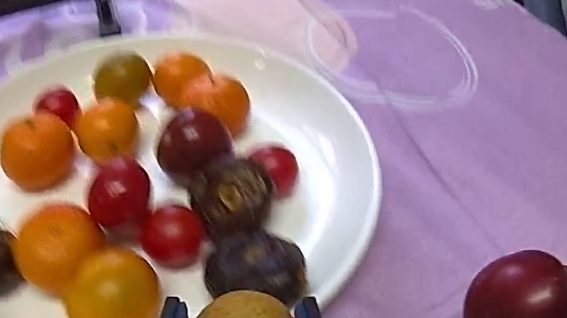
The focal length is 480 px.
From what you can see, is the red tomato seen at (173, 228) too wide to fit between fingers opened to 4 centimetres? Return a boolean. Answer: False
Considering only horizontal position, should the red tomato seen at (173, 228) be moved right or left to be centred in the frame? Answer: Right.
